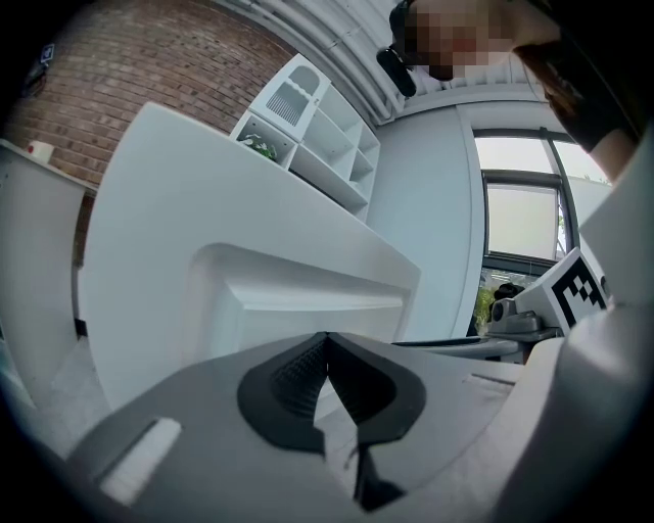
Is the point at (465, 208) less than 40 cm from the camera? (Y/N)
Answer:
N.
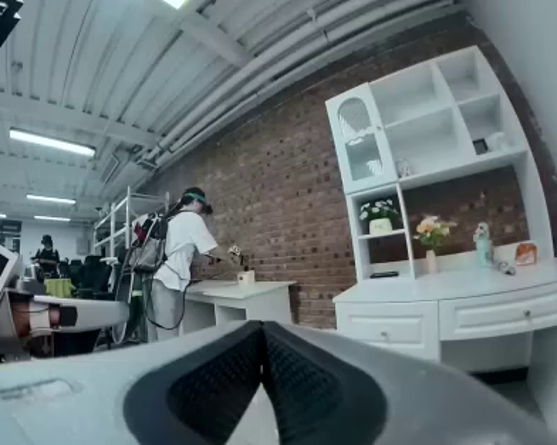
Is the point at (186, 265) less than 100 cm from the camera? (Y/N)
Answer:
N.
